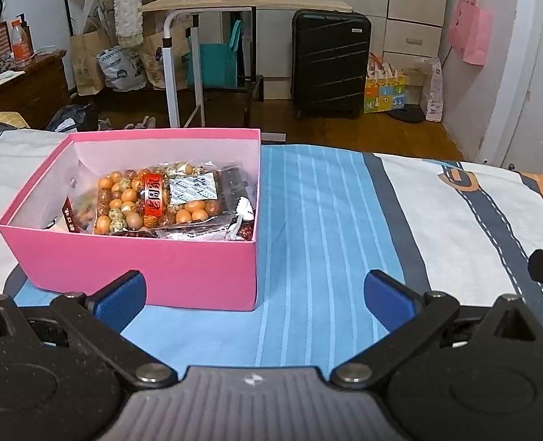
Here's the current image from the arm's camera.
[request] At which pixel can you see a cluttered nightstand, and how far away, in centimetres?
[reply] column 9, row 85, 77 centimetres
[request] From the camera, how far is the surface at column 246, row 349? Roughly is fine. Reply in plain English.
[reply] From the viewpoint of this photo, the surface at column 246, row 349 is 33 centimetres away.
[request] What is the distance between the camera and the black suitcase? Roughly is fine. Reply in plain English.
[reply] The estimated depth of the black suitcase from the camera is 144 centimetres.
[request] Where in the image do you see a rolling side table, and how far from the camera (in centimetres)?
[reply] column 243, row 2, 78 centimetres
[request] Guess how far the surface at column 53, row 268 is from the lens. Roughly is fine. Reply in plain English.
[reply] The depth of the surface at column 53, row 268 is 32 centimetres.
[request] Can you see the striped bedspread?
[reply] yes
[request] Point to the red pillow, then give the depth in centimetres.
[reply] No red pillow in view, so I can't say.
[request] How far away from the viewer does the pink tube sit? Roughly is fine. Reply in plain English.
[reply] I can't tell, because I don't see any pink tube.
